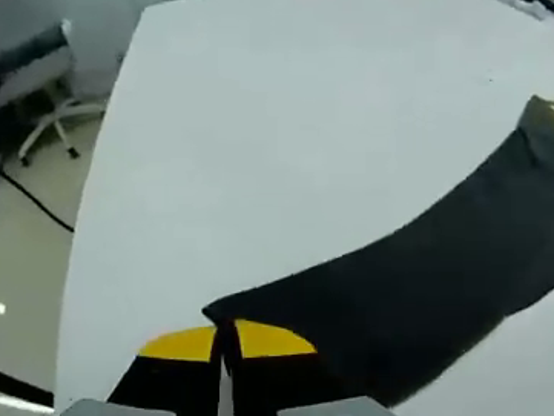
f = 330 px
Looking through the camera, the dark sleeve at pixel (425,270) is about 17.4cm away.
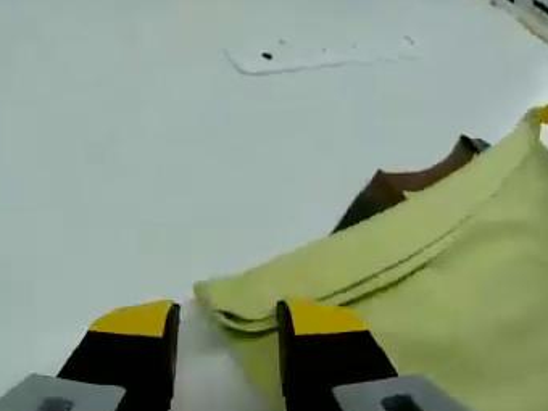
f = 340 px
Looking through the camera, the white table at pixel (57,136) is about 18.0cm away.
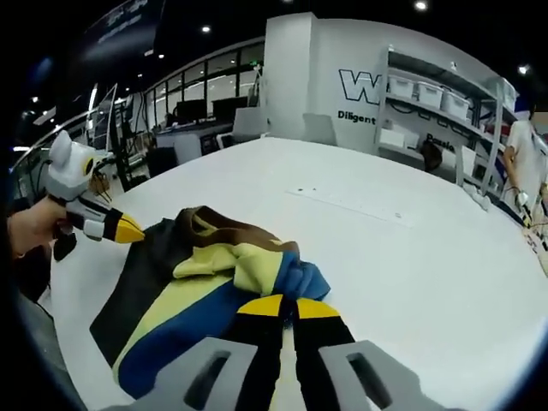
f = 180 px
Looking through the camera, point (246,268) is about 15.5cm away.
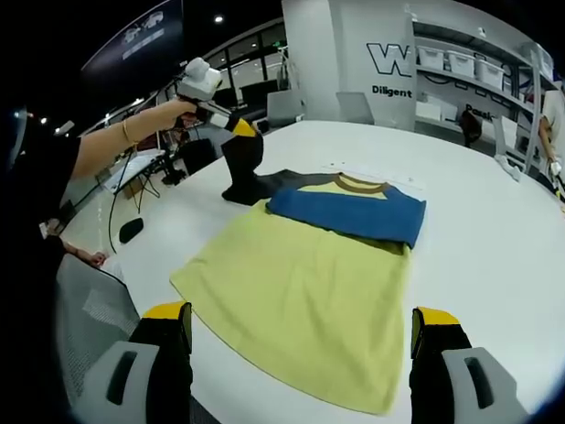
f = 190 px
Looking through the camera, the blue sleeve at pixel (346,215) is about 34.3cm away.
